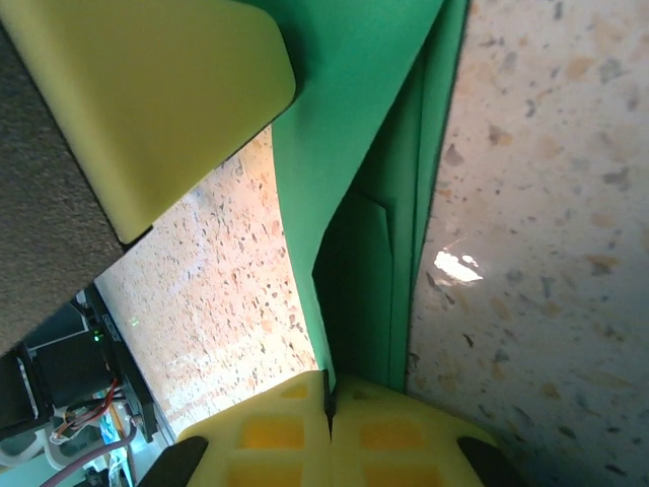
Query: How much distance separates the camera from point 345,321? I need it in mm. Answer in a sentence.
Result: The camera's distance to point 345,321 comes out to 84mm.
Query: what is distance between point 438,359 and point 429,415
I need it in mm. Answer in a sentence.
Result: A straight line from point 438,359 to point 429,415 would be 10mm long.
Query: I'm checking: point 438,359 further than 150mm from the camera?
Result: No.
